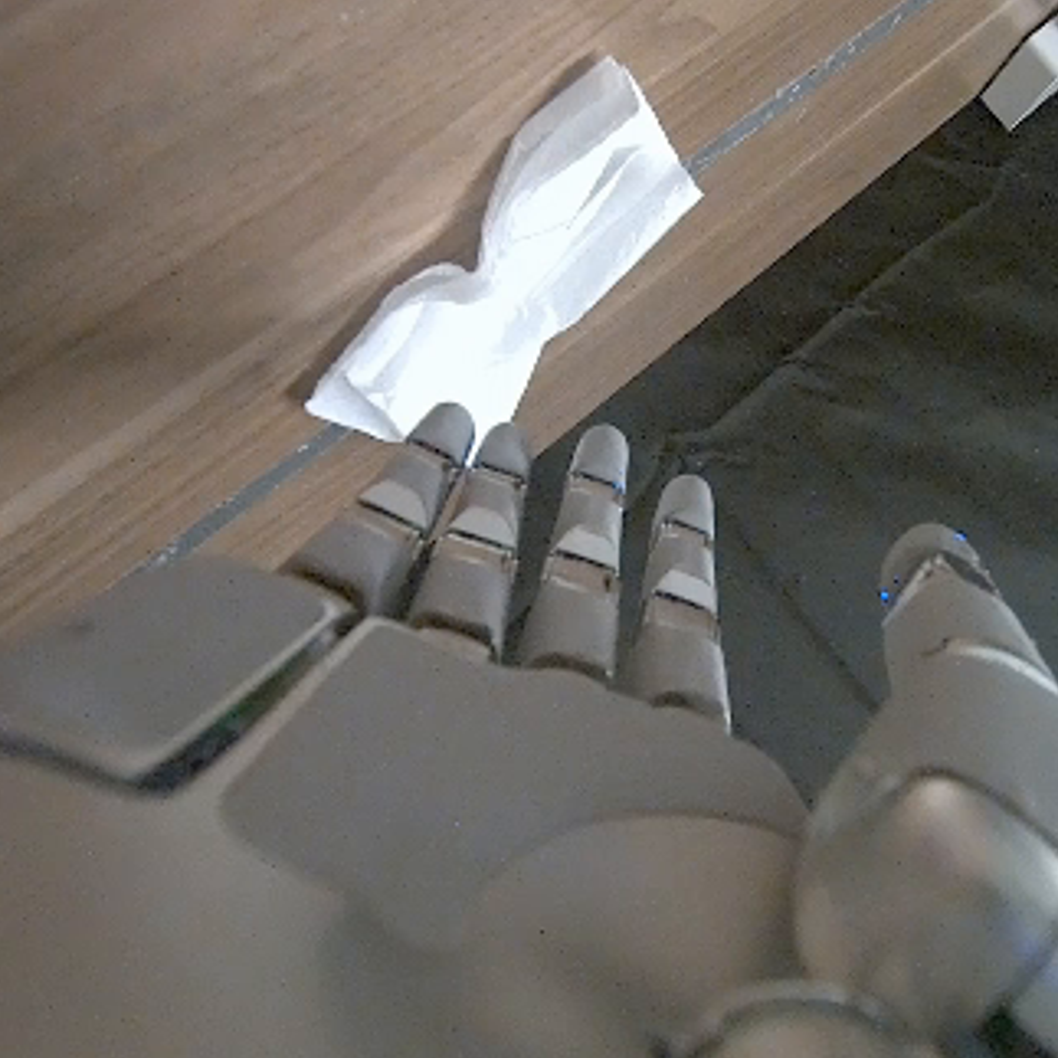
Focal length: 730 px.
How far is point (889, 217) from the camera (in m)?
0.658
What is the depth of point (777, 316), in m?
0.617
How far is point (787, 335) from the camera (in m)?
0.616
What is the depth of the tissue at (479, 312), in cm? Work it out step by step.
Physical size ≈ 14.4 cm
Edge pixels: (372, 435), (653, 114)
Apparent size = √((653 − 372)² + (435 − 114)²) = 427 px
Distance = focal length × physical size / apparent size = 730 × 14.4 / 427 = 24.6 cm
